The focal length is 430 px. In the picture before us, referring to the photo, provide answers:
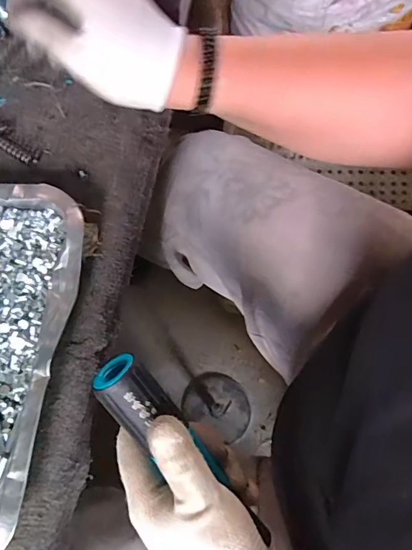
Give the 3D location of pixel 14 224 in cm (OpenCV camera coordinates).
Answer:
(-14.5, -3.7, 30.8)

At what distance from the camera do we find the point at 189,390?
2.737 ft

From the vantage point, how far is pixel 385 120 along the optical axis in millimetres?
335

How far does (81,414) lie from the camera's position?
0.287 meters

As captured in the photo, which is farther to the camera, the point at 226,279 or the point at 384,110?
the point at 226,279

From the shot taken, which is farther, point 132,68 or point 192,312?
point 192,312

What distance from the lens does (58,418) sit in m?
0.278

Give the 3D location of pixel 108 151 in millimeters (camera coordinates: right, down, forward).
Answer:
(-81, -100, 344)

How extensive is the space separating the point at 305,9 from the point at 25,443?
0.672 meters

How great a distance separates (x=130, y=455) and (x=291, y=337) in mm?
266

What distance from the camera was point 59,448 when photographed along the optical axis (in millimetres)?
273

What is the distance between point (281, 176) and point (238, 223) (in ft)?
0.217

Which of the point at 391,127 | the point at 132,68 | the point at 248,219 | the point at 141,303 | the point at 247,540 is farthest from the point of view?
the point at 141,303

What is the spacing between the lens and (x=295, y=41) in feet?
1.082

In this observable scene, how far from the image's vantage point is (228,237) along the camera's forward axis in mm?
485

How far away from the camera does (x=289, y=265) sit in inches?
18.29

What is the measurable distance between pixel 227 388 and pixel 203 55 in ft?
2.159

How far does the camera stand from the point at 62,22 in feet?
0.931

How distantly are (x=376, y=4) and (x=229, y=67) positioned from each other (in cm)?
55.6

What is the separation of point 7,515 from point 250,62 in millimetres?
339

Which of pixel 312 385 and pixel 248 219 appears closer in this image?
pixel 312 385

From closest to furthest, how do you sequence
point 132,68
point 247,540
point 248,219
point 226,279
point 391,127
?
point 247,540 < point 132,68 < point 391,127 < point 248,219 < point 226,279

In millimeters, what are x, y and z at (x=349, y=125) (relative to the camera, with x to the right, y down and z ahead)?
(105, -112, 340)
